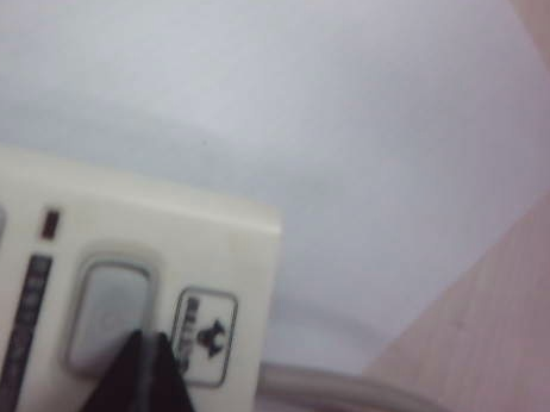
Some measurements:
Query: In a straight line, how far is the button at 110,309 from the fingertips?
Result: 1.0 cm
